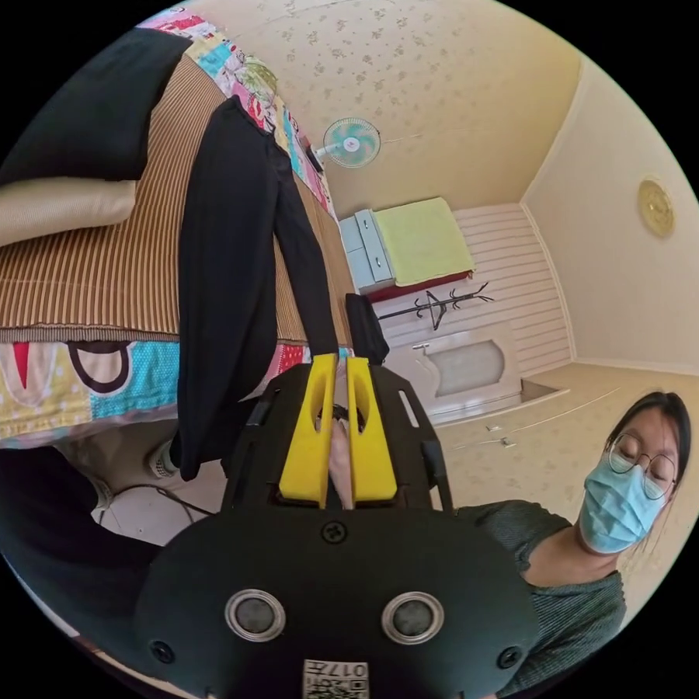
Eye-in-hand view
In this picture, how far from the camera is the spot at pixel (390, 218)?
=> 2.84 meters.
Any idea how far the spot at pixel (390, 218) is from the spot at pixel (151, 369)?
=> 3.35 meters.
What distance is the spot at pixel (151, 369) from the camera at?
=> 0.23 meters.
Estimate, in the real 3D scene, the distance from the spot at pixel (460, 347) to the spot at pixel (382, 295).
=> 1.42 meters.
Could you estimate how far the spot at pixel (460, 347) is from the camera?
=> 3.06 meters.
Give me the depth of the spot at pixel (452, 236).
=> 2.68 meters.
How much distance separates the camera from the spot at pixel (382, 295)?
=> 3.25 meters.
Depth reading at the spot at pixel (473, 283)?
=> 2.98 meters.
